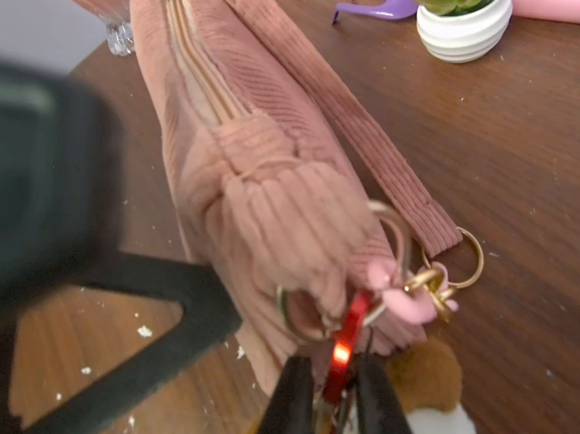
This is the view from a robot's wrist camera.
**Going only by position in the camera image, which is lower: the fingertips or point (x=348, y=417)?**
Point (x=348, y=417)

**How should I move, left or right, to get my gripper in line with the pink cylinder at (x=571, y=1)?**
Right

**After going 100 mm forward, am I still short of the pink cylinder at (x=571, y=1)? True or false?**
True

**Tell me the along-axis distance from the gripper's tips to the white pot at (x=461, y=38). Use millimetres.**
Approximately 186 mm

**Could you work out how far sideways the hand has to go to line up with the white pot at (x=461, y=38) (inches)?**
Right 3.7 in

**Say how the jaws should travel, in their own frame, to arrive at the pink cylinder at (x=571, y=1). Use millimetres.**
Right 170 mm, up 86 mm, forward 196 mm

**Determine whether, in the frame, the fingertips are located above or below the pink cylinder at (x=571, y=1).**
Below

